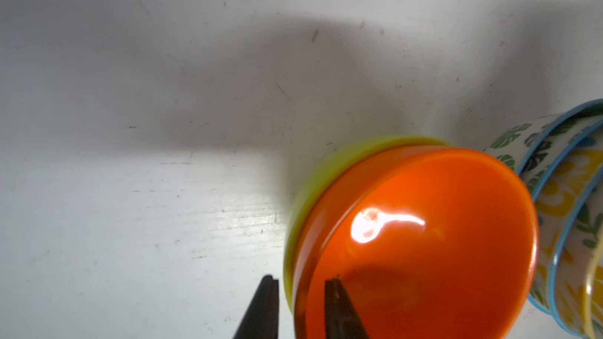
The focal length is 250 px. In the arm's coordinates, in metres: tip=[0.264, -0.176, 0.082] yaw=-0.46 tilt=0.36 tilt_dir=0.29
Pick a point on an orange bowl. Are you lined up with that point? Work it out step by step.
Orange bowl: at (421, 226)
Where the gripper would land: (305, 288)
Offset right in the image ≈ 0.075 m
Offset up in the image ≈ -0.002 m
Image right, in the arm's axes = (cos(yaw), sin(yaw)) = (cos(-0.46), sin(-0.46)) = (0.896, -0.444)
Image up, in the arm's axes = (-sin(yaw), cos(yaw)) = (0.444, 0.896)
Move = offset right · image right + offset up · image up = 0.075 · (0.896, -0.444) + (-0.002) · (0.444, 0.896) = (0.066, -0.035) m
Target = tip + move = (0.264, -0.176) + (0.066, -0.035) = (0.330, -0.211) m
Distance to move = √(0.066² + (-0.035)²) = 0.075 m
Lined up (within 0.02 m)? 0.075 ≥ 0.02, so no
